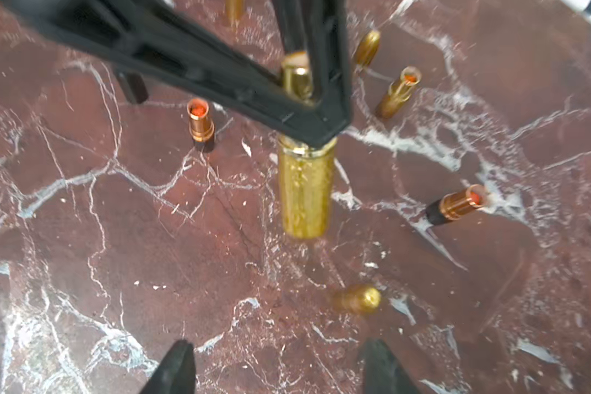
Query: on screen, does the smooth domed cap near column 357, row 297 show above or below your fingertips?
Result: above
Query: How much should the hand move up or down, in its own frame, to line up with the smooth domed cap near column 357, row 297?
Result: down 10.5 centimeters
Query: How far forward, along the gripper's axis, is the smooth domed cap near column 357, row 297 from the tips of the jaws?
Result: about 11.8 centimeters
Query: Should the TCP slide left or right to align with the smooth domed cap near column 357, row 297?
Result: right
